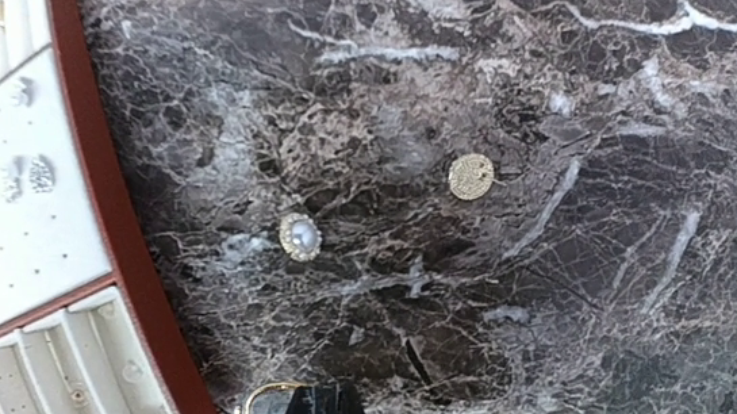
Operator: The tiny pearl-like stud located at (x=300, y=238) — how wide is it in reality? (Unit: inches)
Robot: 0.5 inches
Operator: Could you work out the distance between the tiny pearl-like stud located at (x=300, y=238) and the gold disc located at (x=472, y=171)? (Unit: inches)
Robot: 2.2 inches
